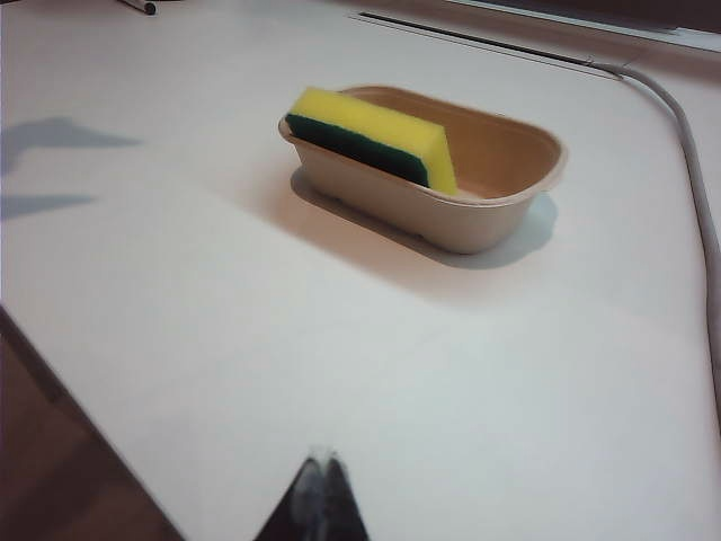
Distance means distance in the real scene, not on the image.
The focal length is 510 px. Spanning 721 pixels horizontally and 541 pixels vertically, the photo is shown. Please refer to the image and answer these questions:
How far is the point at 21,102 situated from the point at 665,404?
0.60 metres

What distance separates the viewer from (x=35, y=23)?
740 millimetres

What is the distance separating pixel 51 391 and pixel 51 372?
0.01 metres

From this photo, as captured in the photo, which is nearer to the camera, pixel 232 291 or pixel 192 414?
pixel 192 414

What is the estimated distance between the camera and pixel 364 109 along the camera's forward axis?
319mm

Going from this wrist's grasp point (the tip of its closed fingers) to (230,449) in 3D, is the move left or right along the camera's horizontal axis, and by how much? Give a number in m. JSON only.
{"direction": "left", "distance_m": 0.049}

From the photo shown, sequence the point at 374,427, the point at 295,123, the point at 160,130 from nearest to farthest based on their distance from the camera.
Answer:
the point at 374,427 < the point at 295,123 < the point at 160,130

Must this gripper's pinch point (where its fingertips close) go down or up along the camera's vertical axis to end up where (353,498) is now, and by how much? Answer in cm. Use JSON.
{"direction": "down", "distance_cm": 5.2}

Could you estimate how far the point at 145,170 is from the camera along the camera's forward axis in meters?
0.40

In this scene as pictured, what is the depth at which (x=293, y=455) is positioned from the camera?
0.705ft

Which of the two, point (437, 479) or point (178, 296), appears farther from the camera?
point (178, 296)

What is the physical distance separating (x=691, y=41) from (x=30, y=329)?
71.9cm

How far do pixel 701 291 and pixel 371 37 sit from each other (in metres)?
0.51

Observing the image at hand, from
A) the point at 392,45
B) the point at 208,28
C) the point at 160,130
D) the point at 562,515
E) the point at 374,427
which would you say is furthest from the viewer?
the point at 208,28

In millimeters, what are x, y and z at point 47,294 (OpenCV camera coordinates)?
(-182, 15, 294)

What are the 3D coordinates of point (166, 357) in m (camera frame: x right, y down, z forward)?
(-0.100, 0.044, 0.257)

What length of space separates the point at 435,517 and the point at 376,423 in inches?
1.81

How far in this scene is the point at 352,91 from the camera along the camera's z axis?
15.95 inches

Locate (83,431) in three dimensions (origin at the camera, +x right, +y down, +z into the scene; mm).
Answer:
(-124, 71, 226)

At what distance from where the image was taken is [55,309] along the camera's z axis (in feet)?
0.94

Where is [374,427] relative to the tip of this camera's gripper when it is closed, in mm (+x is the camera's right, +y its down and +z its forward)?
(12, 32, 128)

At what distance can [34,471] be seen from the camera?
0.694 feet

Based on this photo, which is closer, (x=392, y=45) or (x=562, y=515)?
(x=562, y=515)

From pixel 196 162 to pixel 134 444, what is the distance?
0.821 feet

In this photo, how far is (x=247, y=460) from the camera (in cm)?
21.3

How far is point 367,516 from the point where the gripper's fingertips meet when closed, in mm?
115

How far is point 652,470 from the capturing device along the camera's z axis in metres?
0.21
